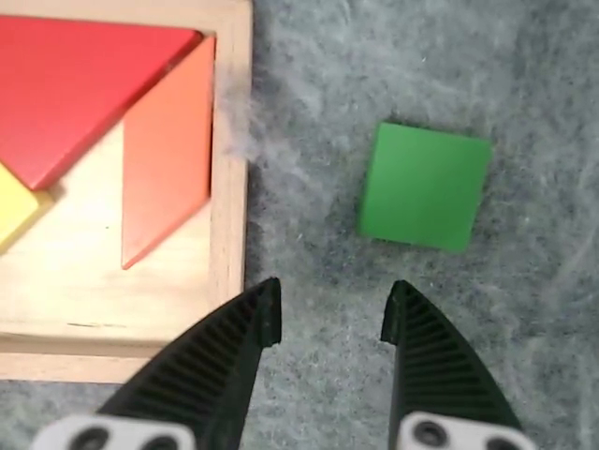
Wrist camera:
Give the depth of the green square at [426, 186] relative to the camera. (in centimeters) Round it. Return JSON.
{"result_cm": 14}

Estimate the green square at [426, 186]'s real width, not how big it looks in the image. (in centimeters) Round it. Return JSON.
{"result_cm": 4}

